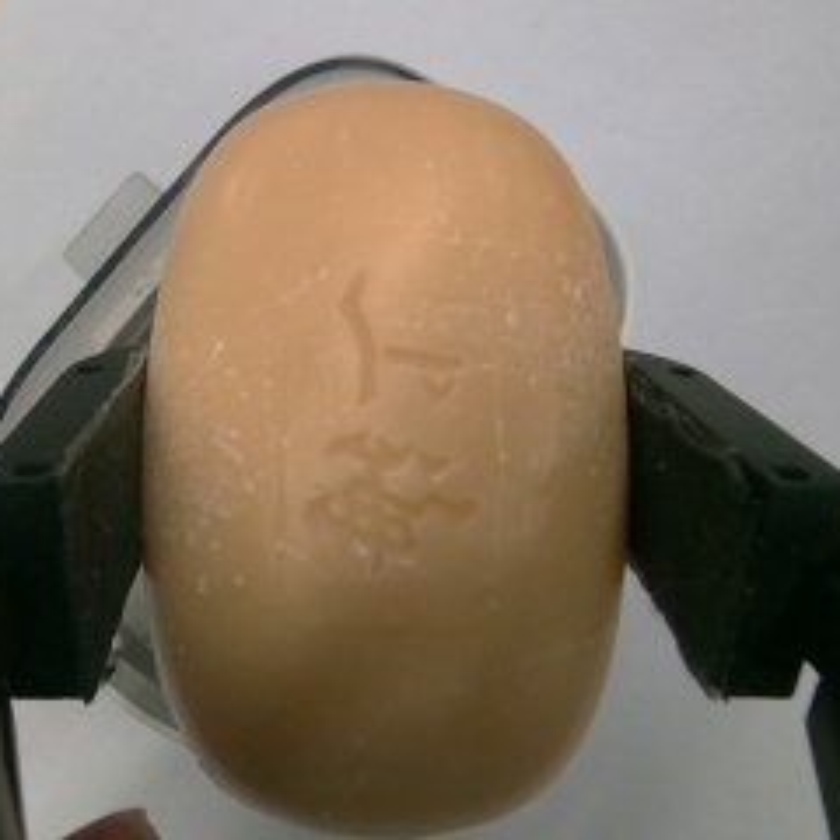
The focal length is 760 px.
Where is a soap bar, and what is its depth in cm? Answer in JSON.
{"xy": [386, 435], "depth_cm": 7.9}
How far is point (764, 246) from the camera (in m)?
0.19
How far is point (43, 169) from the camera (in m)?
0.20
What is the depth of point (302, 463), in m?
0.08
